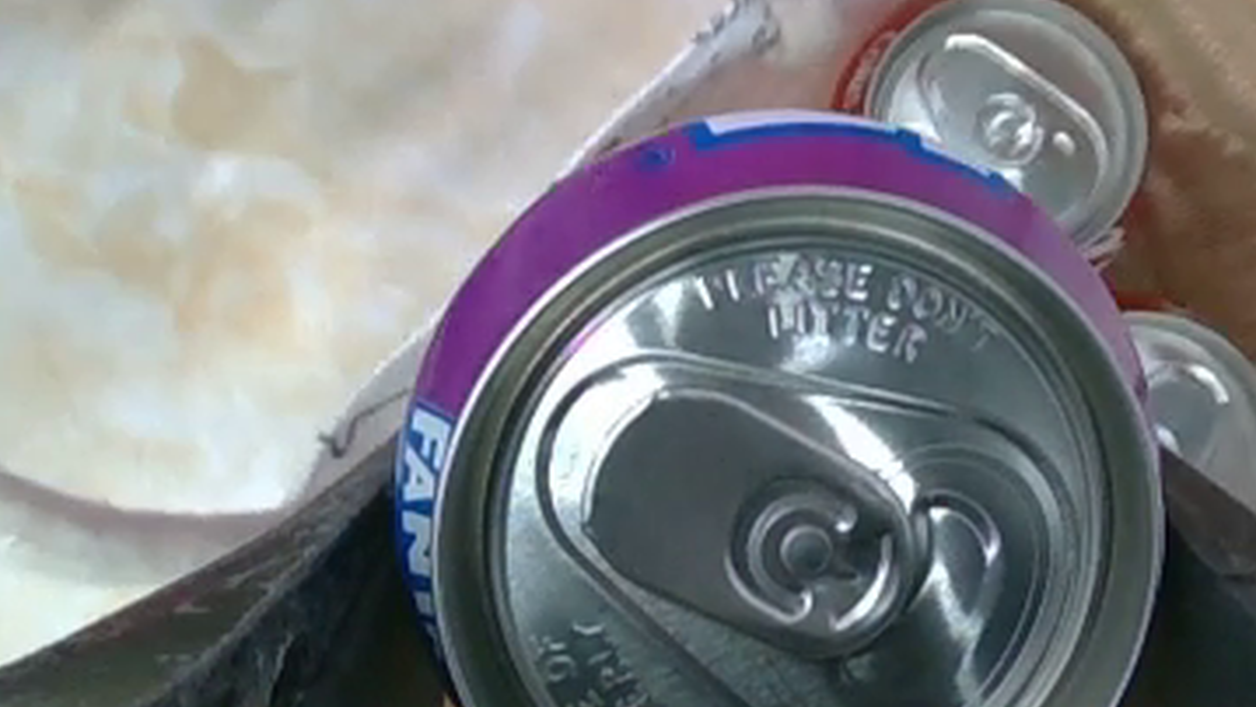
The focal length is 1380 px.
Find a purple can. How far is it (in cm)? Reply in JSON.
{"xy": [778, 491], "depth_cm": 10.0}
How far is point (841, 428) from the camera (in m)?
0.101
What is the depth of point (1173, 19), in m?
0.237
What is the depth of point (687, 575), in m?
0.100
